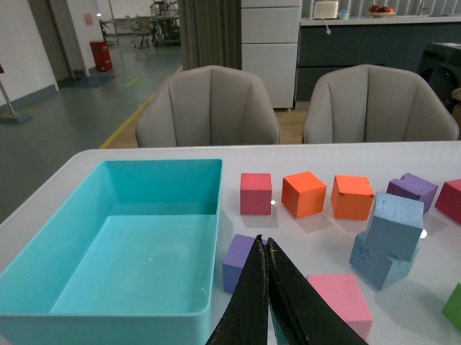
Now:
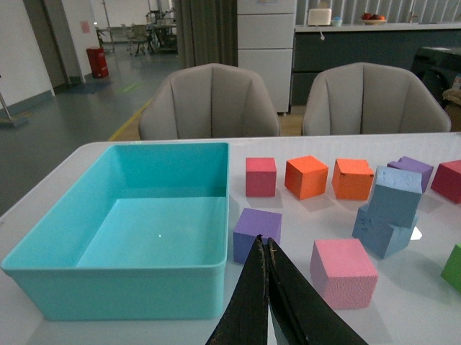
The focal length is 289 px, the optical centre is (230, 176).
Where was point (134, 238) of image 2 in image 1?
[123, 261]
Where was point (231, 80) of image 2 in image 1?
[231, 84]
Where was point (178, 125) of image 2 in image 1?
[177, 128]
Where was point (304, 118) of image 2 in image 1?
[305, 122]
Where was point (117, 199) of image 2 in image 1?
[108, 216]
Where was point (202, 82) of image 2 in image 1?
[200, 85]
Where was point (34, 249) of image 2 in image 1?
[13, 285]
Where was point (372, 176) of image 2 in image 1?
[372, 197]
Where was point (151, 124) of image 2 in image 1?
[148, 130]
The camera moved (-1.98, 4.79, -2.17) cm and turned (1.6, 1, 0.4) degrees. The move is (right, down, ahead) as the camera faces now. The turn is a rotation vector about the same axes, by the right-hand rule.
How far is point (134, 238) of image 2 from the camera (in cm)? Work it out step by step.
Same point in image 1: (123, 261)
Lens distortion: small
With the camera's turn undone = (123, 261) rotated by (-1.6, -1, -0.4) degrees = (117, 271)
Disparity in y = 271 - 238 = 33 px
Pixels from centre = 271 - 176 = 95 px
Depth = (focal length * move down - pixels from centre * move ahead) / disparity = (289 * 4.79 - 95 * (-2.17)) / 33 = (1384.31 - (-206.15)) / 33 = 1590.46 / 33 = 48.2 cm
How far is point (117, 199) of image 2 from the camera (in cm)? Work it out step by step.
Same point in image 1: (108, 216)
Lens distortion: small
With the camera's turn undone = (108, 216) rotated by (-1.6, -1, -0.4) degrees = (102, 225)
Disparity in y = 225 - 199 = 26 px
Pixels from centre = 225 - 176 = 49 px
Depth = (focal length * move down - pixels from centre * move ahead) / disparity = (289 * 4.79 - 49 * (-2.17)) / 26 = (1384.31 - (-106.33)) / 26 = 1490.64 / 26 = 57.3 cm
